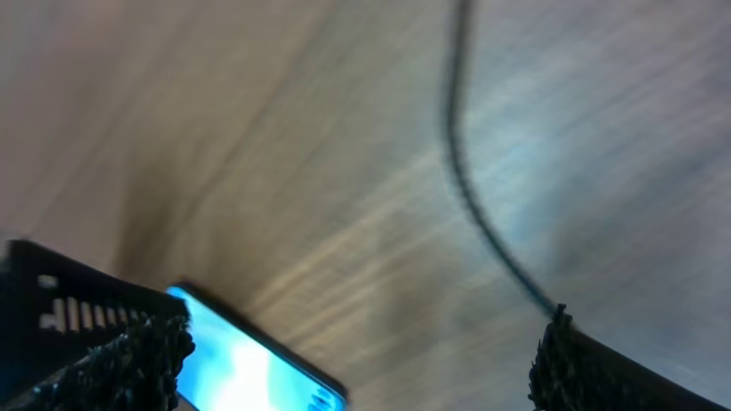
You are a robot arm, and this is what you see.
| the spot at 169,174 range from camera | 290 millimetres |
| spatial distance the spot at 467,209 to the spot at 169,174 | 230 millimetres |
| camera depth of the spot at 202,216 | 273 millimetres |
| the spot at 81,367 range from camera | 66 millimetres |
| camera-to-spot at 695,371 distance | 150 millimetres |
